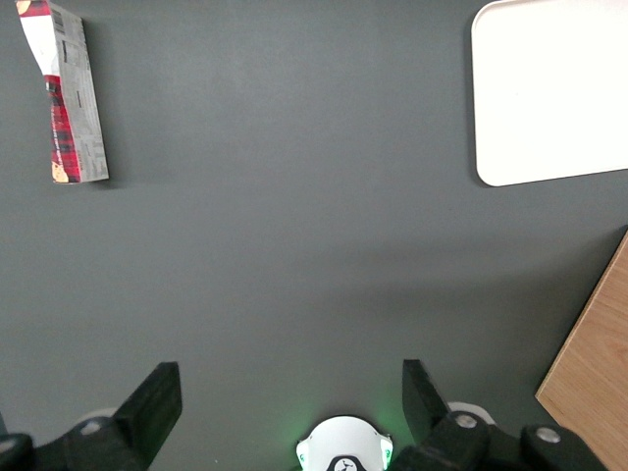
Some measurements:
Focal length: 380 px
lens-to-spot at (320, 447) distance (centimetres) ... 68.8
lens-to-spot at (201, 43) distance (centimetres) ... 57.0
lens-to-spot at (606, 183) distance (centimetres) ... 61.1
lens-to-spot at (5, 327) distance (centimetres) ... 69.8
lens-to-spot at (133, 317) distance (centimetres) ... 68.8
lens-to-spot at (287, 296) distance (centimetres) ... 67.2
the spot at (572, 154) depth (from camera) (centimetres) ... 59.9
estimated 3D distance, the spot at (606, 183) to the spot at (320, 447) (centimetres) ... 66.3
